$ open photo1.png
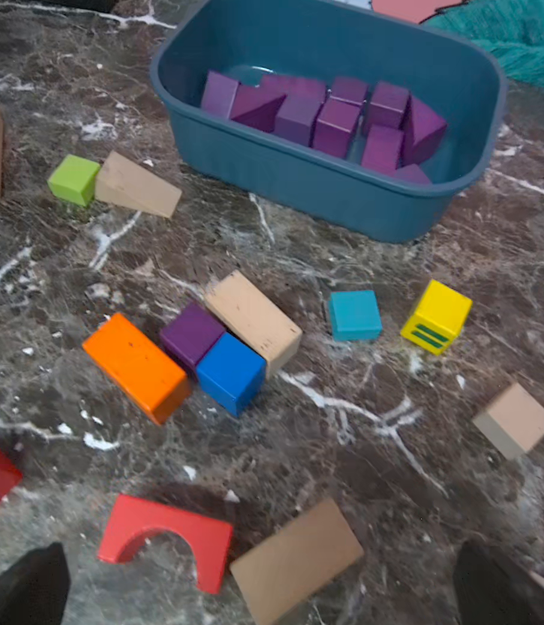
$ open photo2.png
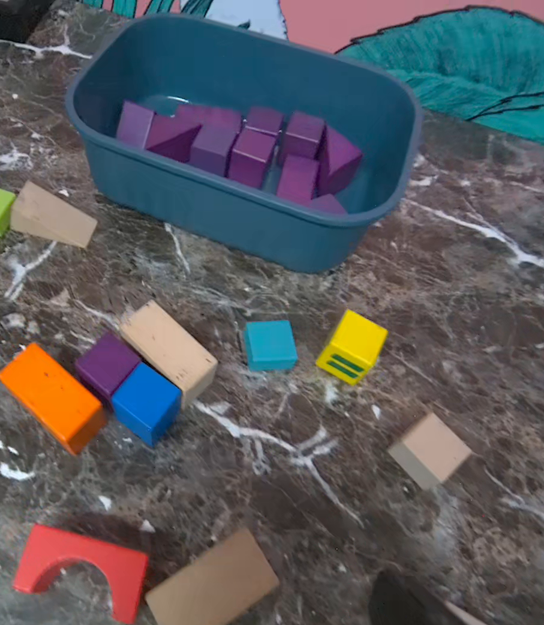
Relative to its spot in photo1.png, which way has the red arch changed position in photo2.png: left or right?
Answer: left
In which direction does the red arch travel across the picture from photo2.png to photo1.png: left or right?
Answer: right
